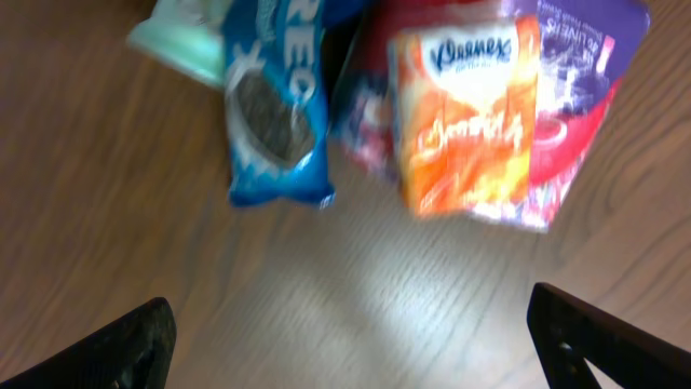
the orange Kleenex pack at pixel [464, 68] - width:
0.053 m
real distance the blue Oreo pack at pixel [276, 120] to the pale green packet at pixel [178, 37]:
0.062 m
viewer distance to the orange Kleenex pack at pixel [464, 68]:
0.126 m
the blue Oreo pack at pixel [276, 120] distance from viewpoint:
0.164 m
